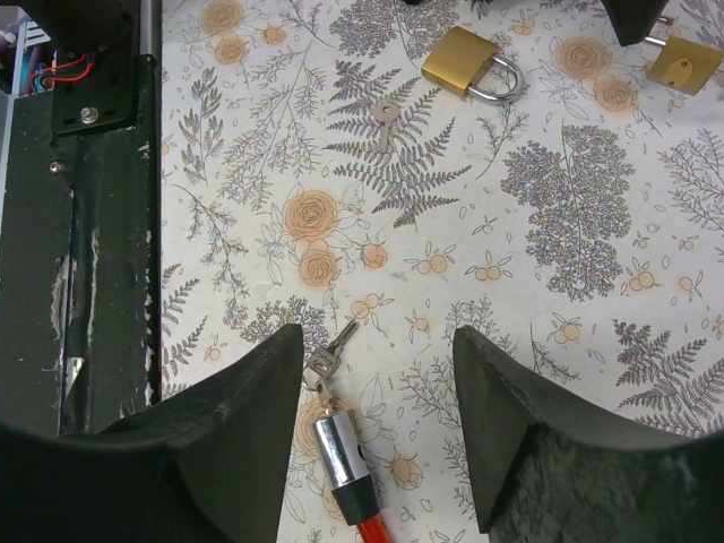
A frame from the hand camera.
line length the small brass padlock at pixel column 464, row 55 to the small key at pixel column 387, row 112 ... 2.8 inches
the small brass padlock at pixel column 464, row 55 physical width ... 1.9 inches
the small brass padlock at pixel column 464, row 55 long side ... 2.8 inches
